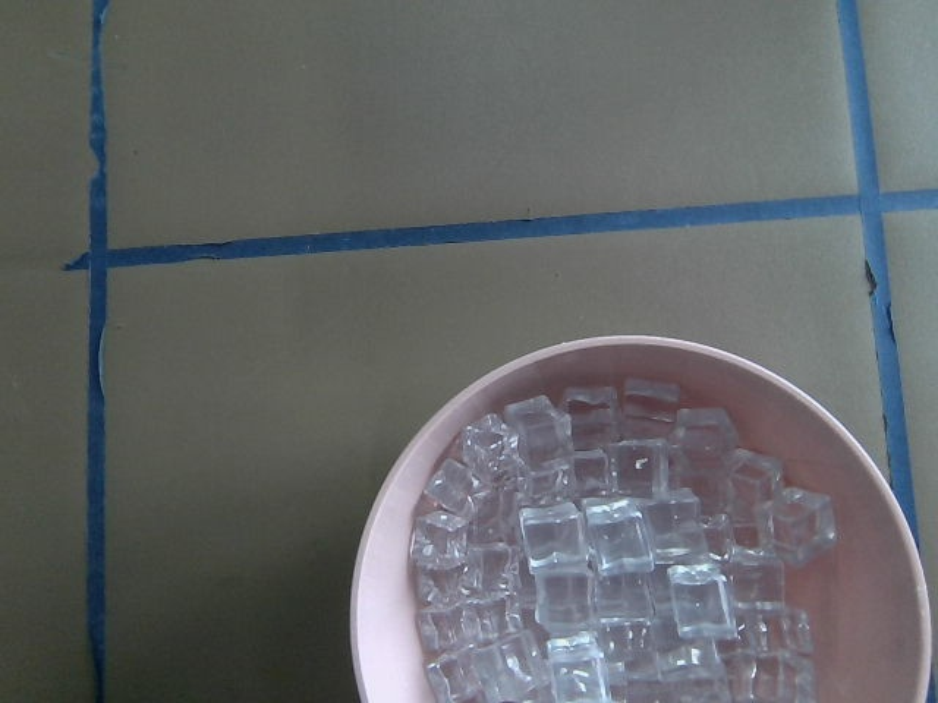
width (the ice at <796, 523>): 3 cm
